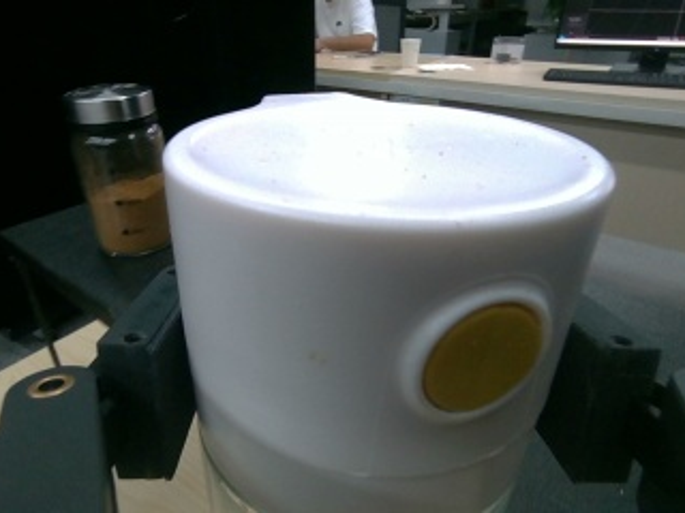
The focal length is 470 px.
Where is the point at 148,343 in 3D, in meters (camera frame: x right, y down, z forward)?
(-0.031, 0.014, 0.073)

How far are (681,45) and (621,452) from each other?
7.994 feet

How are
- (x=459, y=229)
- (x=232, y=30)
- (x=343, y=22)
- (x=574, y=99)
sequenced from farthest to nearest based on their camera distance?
(x=343, y=22) > (x=574, y=99) > (x=232, y=30) > (x=459, y=229)

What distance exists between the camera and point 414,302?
55 mm

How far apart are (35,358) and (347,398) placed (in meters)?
0.621

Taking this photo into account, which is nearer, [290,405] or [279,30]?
[290,405]

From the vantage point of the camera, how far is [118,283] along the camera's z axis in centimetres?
31.0

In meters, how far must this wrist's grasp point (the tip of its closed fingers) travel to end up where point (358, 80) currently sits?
1.723

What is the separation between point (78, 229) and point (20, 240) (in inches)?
1.73

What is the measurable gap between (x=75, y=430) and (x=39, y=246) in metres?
0.360

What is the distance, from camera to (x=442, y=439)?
0.220ft

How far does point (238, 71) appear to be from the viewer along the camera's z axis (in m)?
1.048

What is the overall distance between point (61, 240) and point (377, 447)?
1.251ft

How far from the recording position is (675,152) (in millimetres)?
1297

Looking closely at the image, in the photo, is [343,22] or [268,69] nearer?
[268,69]

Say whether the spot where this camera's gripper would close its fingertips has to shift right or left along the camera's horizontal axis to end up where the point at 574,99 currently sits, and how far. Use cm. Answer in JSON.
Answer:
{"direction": "right", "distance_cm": 65.1}

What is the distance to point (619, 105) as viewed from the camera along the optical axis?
51.37 inches

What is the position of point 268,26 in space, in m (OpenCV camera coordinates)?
(-0.165, -0.512, 1.023)

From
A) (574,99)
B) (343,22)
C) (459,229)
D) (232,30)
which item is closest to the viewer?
(459,229)

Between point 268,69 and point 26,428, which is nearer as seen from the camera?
point 26,428

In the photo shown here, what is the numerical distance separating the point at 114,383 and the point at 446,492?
5.5 cm

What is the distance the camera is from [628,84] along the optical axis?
1.418 meters

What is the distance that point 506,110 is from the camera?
4.851 feet

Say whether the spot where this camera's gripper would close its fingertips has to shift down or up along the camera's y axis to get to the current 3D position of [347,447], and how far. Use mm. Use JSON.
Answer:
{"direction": "down", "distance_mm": 21}

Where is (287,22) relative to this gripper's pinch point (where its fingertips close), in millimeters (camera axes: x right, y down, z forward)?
(-124, -531, 917)

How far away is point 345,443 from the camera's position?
66 mm

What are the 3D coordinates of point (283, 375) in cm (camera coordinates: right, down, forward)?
(-0.8, 1.6, 6.2)
